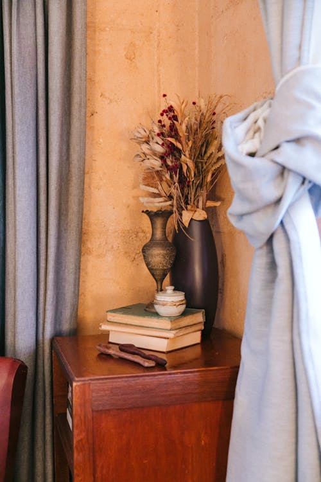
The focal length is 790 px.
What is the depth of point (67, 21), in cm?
206.8
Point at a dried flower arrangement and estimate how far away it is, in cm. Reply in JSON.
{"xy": [182, 157], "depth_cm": 191.3}
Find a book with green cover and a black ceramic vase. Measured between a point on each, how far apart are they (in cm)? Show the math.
Book with green cover: at (154, 318), depth ≈ 182.1 cm
Black ceramic vase: at (197, 269), depth ≈ 195.6 cm
Difference in the image plane ≈ 15.1 cm
Depth difference = 195.6 − 182.1 = 13.5 cm
Straight-line distance = √(difference in the image plane² + depth difference²) = √(15.1² + 13.5²) = 20.3 cm
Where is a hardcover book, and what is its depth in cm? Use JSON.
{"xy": [149, 330], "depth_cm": 181.9}
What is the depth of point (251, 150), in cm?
158.1
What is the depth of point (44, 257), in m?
2.031
